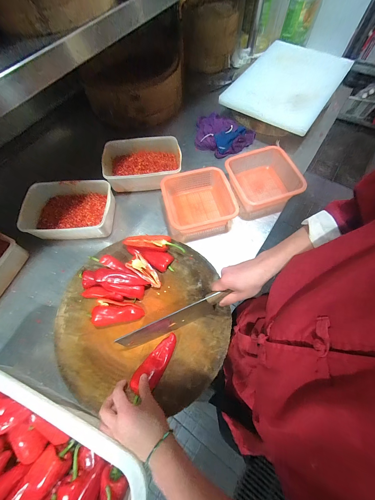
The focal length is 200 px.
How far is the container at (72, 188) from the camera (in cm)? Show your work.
Opposite edges: (19, 209), (115, 209)
Physical size ≈ 30.9 cm
Size in the image = 115 - 19 = 96 px
Depth = focal length × physical size / size in the image = 200 × 30.9 / 96 = 64.4 cm
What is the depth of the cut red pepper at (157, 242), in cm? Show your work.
Opposite edges: (122, 242), (181, 247)
Physical size ≈ 16.3 cm
Size in the image = √((181 - 122)² + (247 - 242)²) = 59 px
Depth = focal length × physical size / size in the image = 200 × 16.3 / 59 = 55.3 cm
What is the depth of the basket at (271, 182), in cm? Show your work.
Opposite edges: (233, 192), (300, 172)
Physical size ≈ 23.7 cm
Size in the image = √((300 - 233)² + (192 - 172)²) = 70 px
Depth = focal length × physical size / size in the image = 200 × 23.7 / 70 = 67.7 cm
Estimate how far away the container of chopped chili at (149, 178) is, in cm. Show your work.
Opposite edges: (101, 168), (181, 160)
Physical size ≈ 28.7 cm
Size in the image = √((181 - 101)² + (168 - 160)²) = 80 px
Depth = focal length × physical size / size in the image = 200 × 28.7 / 80 = 71.8 cm
